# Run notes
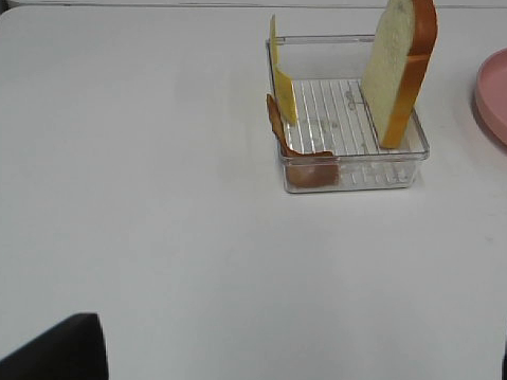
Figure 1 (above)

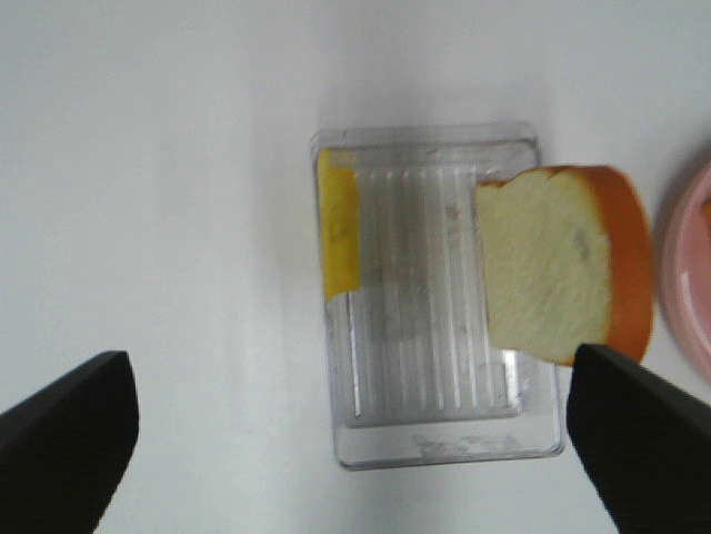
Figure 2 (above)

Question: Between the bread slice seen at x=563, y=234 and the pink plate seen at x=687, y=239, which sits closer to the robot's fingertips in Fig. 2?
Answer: The bread slice

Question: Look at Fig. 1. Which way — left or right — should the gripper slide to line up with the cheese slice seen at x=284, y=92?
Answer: Left

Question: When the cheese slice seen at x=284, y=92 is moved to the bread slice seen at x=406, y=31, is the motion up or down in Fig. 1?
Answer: Up

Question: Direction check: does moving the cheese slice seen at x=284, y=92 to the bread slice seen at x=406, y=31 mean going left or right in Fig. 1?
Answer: Right

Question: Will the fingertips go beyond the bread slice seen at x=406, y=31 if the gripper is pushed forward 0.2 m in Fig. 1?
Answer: No

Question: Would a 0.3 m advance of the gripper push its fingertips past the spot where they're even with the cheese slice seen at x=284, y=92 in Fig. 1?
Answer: No

